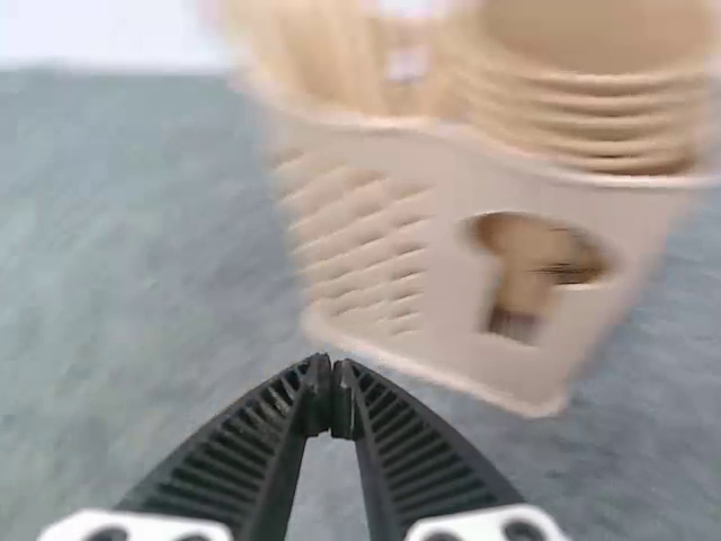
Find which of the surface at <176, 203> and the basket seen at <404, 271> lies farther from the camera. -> The surface at <176, 203>
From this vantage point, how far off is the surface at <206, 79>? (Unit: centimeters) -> 41.6 centimeters
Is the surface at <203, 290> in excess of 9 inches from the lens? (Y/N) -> Y
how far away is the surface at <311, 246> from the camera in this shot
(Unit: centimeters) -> 21.7 centimeters
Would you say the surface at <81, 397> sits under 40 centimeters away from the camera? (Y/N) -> Y
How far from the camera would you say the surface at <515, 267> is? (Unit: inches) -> 7.4 inches
